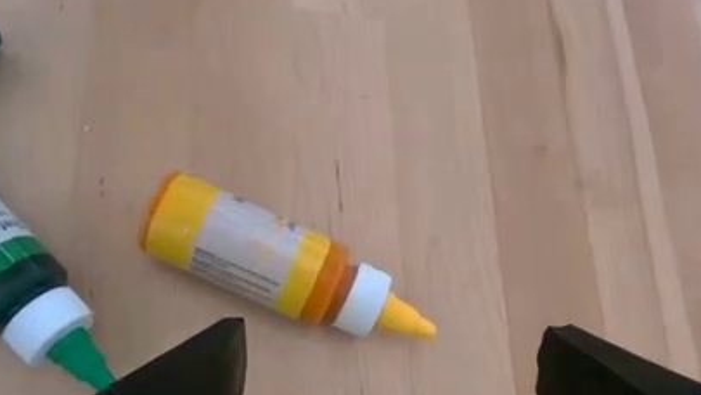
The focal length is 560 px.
To be in line with the yellow bottle at pixel [281, 276], the fingertips should slide 33 millimeters to the left.
The along-axis distance from the fingertips to the yellow bottle at pixel [281, 276] works out to 95 millimeters.
